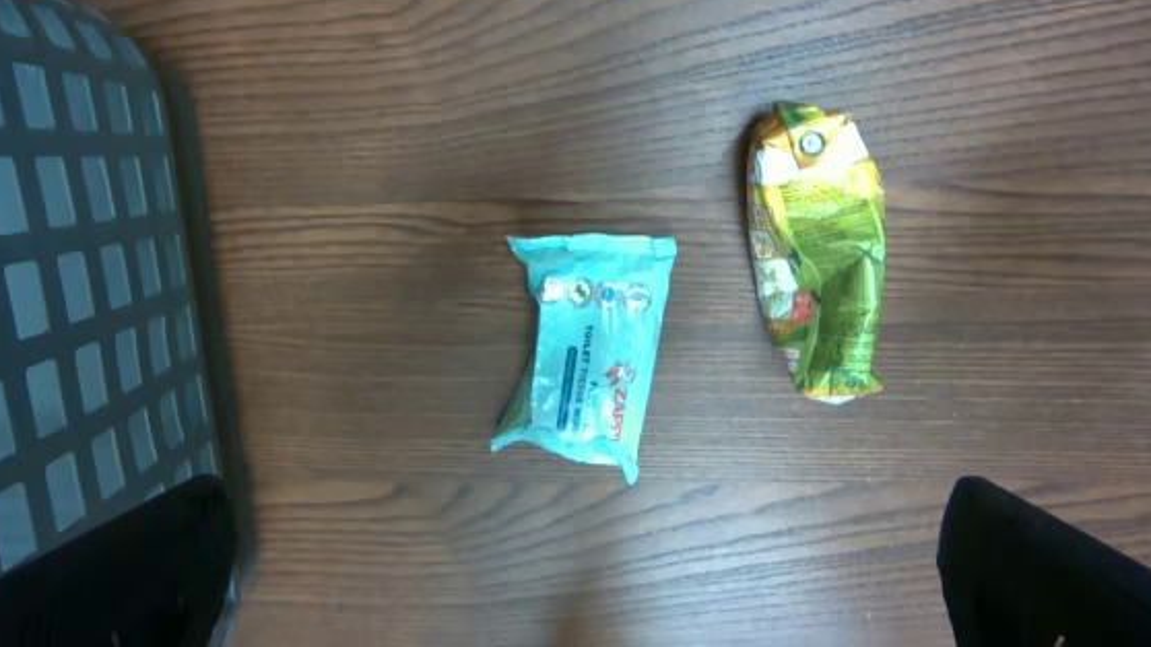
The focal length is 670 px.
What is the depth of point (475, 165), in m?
0.356
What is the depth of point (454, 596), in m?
0.404
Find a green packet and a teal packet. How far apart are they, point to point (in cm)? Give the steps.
Green packet: pixel (813, 176), depth ≈ 29.0 cm
Teal packet: pixel (599, 275), depth ≈ 33.9 cm
Offset across the image ≈ 10.1 cm
Depth offset = 33.9 - 29.0 = 4.9 cm
Distance = sqrt(offset across the image^2 + depth offset^2) = sqrt(10.1^2 + 4.9^2) = 11.2 cm
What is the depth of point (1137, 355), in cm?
34.2
